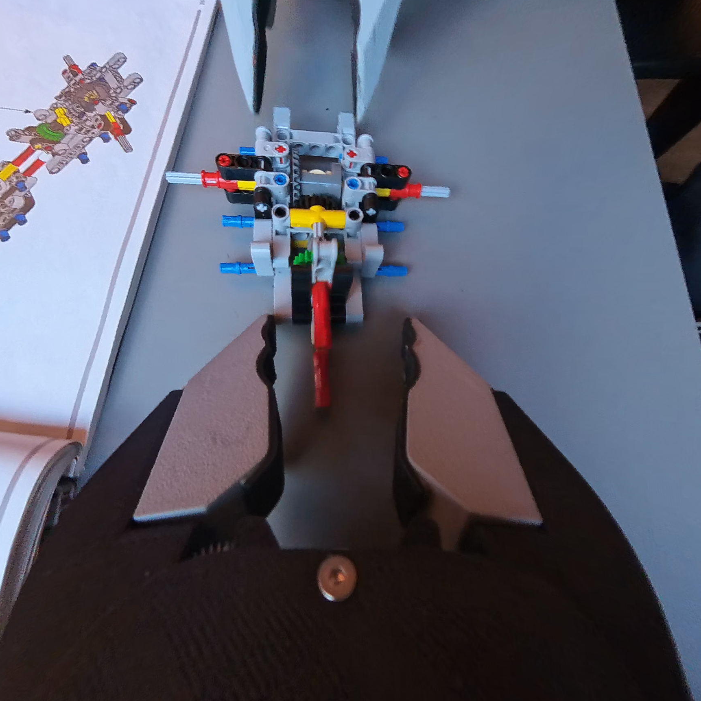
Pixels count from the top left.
Estimate the camera's range to the red axle at (322, 330). Answer: 13.1 cm
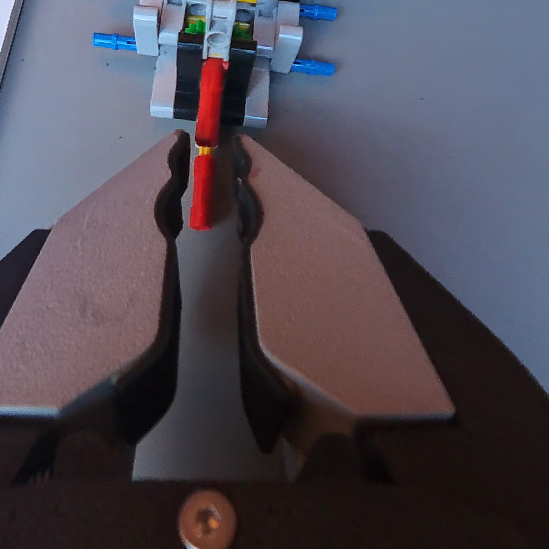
Estimate the camera's range to the surface at (30, 106). Answer: 15.6 cm
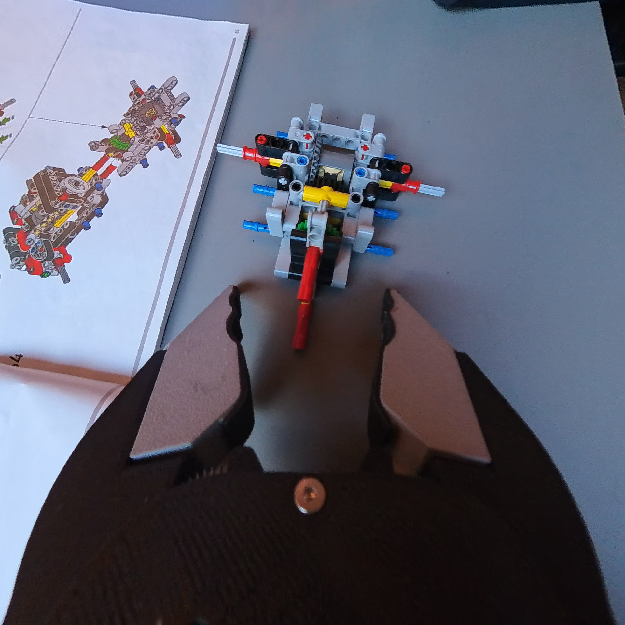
Estimate the camera's range to the grey table at (490, 304). Answer: 15.2 cm
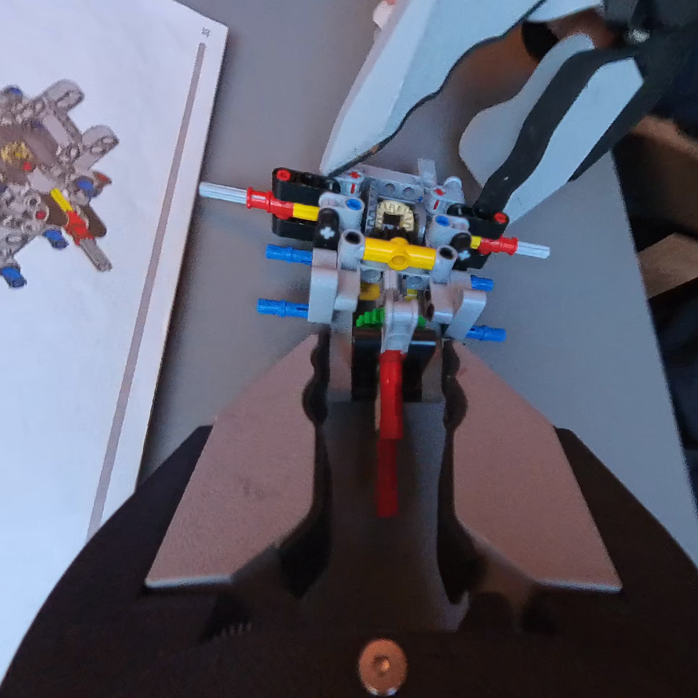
Estimate the camera's range to the open instruction booklet at (31, 315). Answer: 12.1 cm
